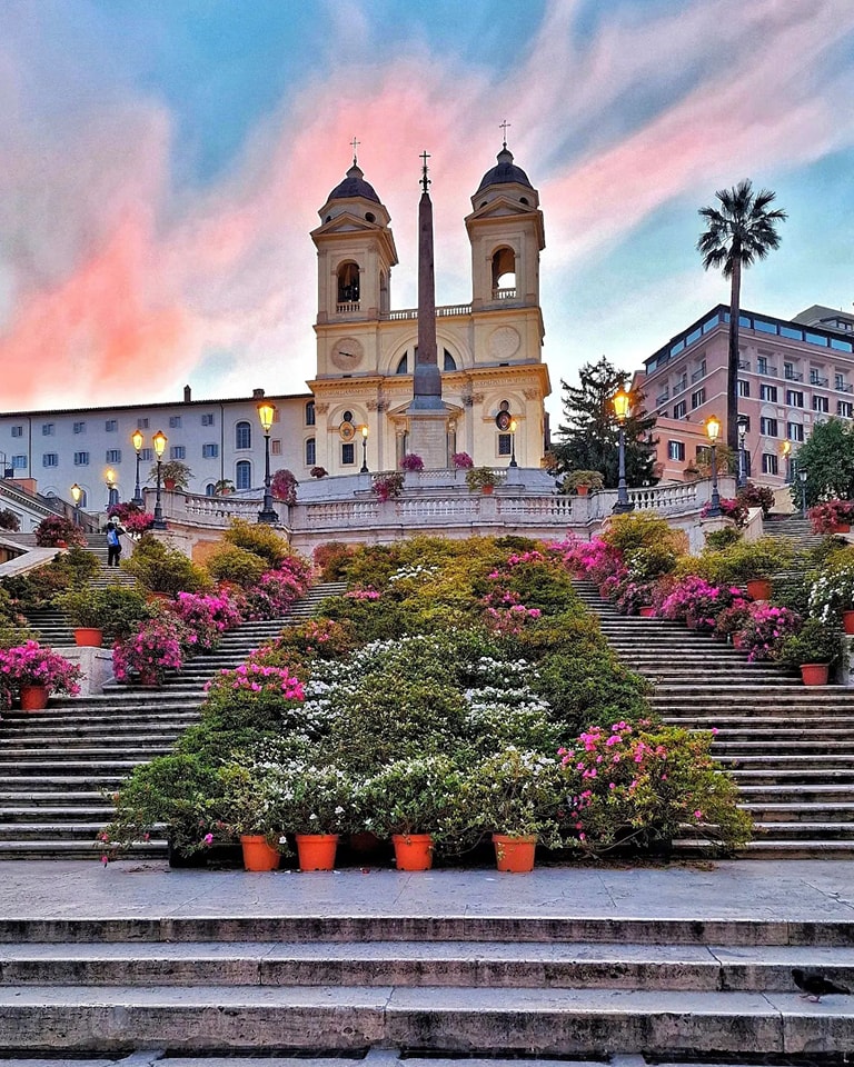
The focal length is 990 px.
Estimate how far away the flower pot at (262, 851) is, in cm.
802.3
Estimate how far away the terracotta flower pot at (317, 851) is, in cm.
803.9
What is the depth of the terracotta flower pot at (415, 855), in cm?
797.3
